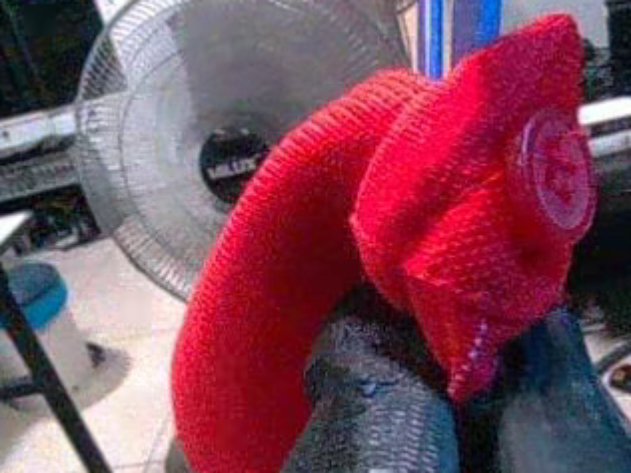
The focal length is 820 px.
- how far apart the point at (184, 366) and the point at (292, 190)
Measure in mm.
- About 33 millimetres.
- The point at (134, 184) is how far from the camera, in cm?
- Approximately 106.6 centimetres.
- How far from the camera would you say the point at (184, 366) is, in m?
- About 0.105 metres.
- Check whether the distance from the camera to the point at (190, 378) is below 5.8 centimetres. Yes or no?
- No
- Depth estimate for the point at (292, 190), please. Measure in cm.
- It's roughly 8.4 centimetres from the lens.
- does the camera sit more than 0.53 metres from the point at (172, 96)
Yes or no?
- Yes
